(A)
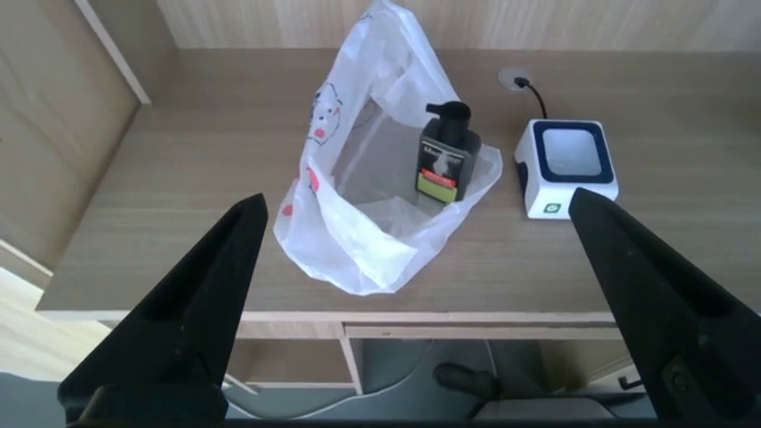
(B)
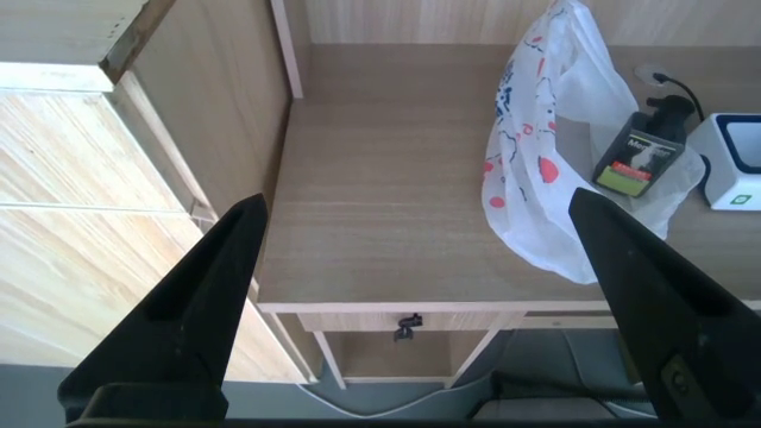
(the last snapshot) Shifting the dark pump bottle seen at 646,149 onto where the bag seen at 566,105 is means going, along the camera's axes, 3cm to the left, 8cm up and 11cm forward.
